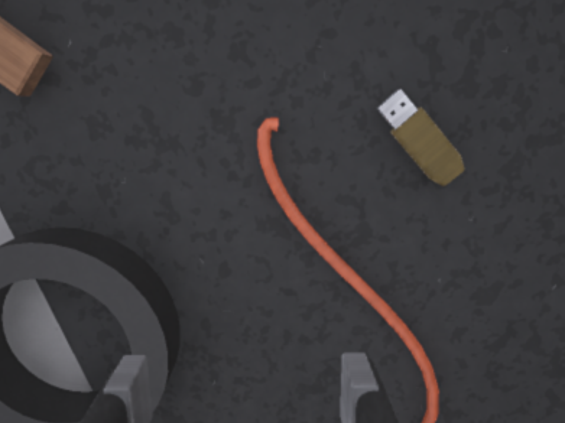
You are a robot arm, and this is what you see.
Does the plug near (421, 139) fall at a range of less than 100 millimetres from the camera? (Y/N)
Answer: N
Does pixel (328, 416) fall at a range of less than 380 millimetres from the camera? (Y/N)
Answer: Y
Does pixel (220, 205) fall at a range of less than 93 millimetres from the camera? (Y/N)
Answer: N
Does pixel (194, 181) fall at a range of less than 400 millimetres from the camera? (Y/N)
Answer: Y
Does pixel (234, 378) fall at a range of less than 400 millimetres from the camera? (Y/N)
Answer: Y
